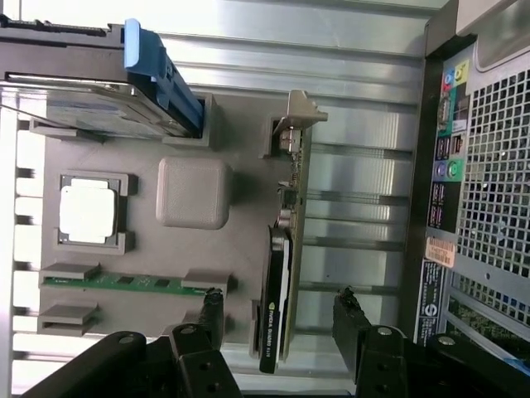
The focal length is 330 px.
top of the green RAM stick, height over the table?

Approximately 2.4cm.

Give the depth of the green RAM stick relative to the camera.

Approximately 25.6cm.

